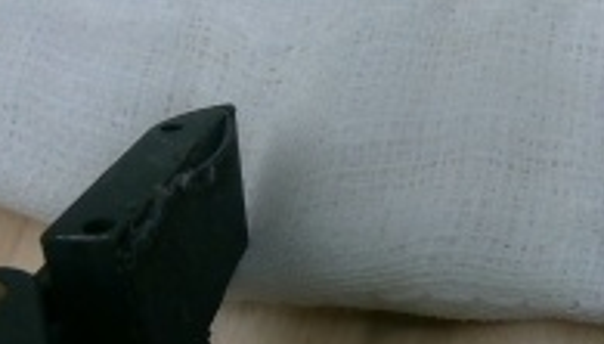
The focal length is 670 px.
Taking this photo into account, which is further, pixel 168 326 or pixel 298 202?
pixel 298 202

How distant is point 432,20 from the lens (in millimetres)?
121

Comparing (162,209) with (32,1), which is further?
(32,1)

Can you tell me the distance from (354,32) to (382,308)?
0.160ft

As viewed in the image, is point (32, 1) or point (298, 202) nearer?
point (298, 202)

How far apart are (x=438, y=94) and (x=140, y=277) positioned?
2.05 inches

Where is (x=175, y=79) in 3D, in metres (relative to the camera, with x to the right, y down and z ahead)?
(-0.020, -0.015, 0.116)

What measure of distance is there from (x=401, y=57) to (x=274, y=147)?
0.025 metres

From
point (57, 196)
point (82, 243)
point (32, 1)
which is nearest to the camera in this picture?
point (82, 243)

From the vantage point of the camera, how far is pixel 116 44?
5.26 inches

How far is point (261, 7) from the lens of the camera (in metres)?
0.132

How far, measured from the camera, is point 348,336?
0.108 metres

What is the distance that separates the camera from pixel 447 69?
4.16 inches

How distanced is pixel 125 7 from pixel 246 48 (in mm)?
30

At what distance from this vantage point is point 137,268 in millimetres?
72

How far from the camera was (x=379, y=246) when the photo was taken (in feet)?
0.354

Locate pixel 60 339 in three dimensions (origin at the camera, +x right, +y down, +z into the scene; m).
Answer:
(-0.024, 0.017, 0.074)

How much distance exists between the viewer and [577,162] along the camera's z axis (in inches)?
3.63

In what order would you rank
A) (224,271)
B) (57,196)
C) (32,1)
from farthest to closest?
(32,1) > (57,196) > (224,271)

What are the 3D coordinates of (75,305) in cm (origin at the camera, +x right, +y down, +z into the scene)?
(-2.2, 1.4, 7.3)

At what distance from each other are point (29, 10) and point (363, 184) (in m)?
0.081

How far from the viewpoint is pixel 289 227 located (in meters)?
0.101

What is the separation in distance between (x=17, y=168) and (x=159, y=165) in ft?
0.167
